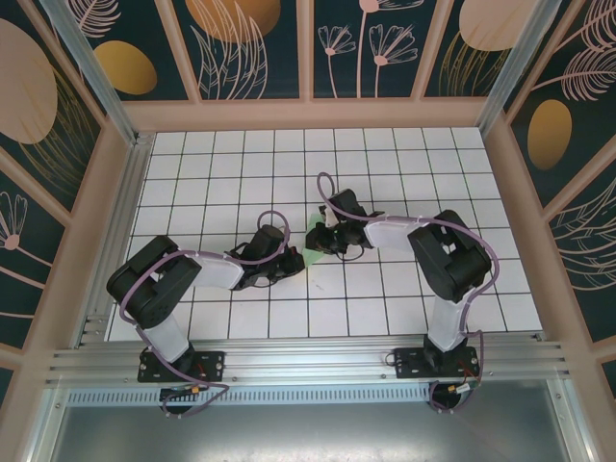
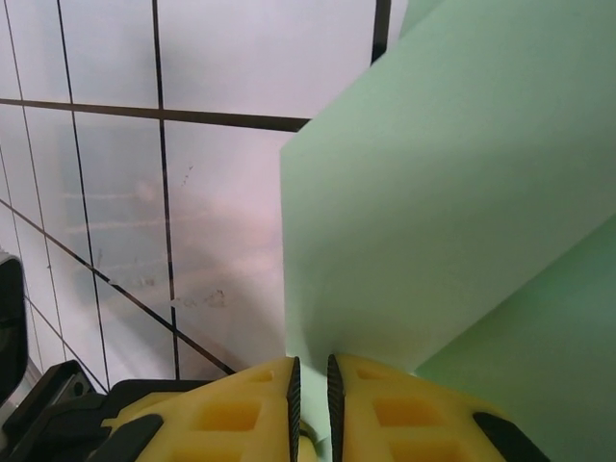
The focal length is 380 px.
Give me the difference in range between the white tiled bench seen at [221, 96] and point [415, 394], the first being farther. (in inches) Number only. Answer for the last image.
2.2
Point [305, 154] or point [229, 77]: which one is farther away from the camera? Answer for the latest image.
point [229, 77]
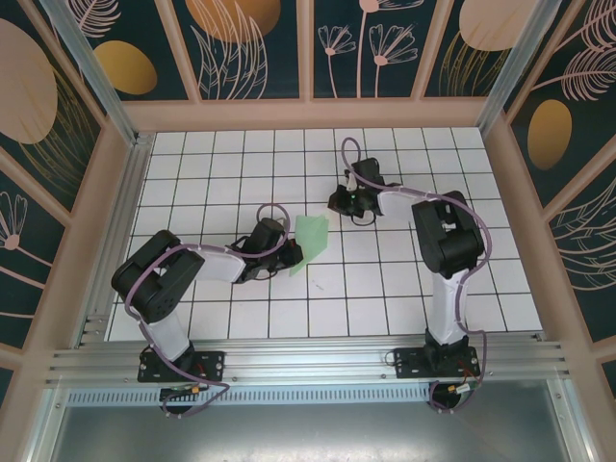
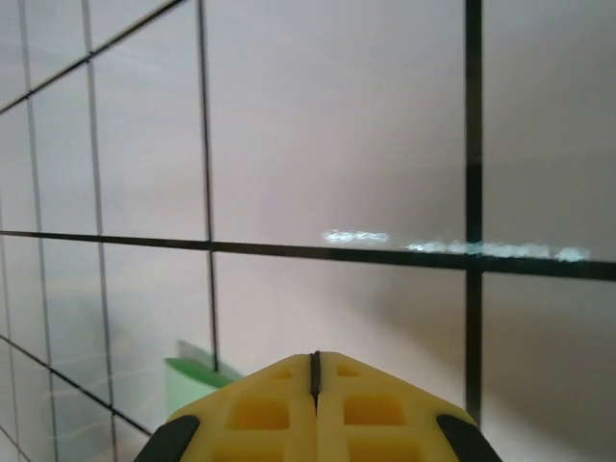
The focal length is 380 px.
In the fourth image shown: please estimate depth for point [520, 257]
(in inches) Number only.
3.3
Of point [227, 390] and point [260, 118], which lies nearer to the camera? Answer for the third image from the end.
point [227, 390]
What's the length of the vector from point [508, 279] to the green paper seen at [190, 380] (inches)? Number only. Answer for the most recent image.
4.9
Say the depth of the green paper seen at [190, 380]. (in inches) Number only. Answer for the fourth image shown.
6.0
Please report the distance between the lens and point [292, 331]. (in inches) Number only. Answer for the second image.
4.3
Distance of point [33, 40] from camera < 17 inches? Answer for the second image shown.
yes
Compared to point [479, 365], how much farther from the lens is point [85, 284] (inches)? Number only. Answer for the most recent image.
5.5
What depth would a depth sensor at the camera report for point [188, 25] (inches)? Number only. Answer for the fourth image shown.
5.9
